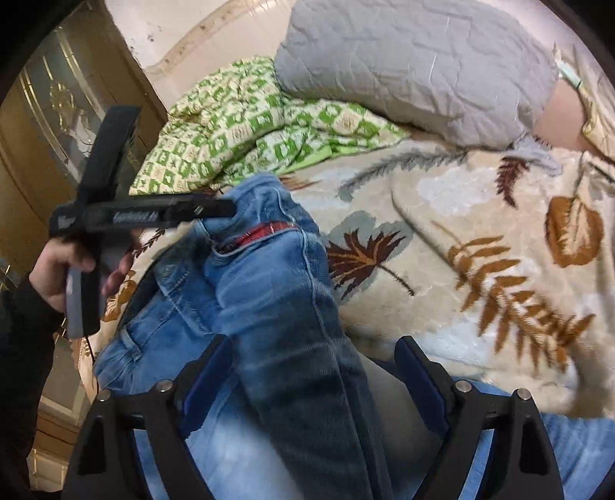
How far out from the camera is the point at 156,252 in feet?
1.240

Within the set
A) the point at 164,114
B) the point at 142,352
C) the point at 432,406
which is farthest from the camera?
the point at 164,114

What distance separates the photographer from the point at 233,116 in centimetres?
36.2

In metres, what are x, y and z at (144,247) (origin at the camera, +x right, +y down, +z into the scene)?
(-0.368, -0.054, 0.428)

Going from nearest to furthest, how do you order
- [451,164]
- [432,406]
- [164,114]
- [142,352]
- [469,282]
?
[432,406], [469,282], [142,352], [451,164], [164,114]

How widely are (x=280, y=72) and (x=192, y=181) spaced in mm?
304

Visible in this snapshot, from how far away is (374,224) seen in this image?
0.238 metres

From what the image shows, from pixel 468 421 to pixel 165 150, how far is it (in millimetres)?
652

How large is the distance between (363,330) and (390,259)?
7.2cm

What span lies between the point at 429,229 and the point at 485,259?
62mm

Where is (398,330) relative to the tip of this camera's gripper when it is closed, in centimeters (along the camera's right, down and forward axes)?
(6.4, 0.8, 3.5)

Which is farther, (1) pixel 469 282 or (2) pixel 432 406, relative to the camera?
(1) pixel 469 282

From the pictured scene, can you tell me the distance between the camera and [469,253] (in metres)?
0.174

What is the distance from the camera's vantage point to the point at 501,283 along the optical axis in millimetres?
147

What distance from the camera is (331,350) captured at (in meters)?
0.111

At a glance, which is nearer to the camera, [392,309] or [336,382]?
[336,382]

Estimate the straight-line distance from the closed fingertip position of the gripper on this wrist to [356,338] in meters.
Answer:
0.056

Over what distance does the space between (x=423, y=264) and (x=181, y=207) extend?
7.83 inches

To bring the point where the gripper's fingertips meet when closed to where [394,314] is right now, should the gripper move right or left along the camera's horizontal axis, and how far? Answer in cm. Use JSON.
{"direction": "right", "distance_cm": 6.4}

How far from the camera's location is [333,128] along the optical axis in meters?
0.361

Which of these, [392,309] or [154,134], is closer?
[392,309]

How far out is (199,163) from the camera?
1.326 feet

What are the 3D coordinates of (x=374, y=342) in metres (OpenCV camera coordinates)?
(0.047, 0.053, 0.165)

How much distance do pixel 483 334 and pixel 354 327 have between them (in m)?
0.102

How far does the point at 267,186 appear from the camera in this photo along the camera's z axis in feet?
0.729

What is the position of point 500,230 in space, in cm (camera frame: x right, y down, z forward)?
(19.0, -4.1, 17.7)

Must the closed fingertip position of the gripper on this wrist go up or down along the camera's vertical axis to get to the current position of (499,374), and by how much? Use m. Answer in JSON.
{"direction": "down", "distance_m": 0.034}
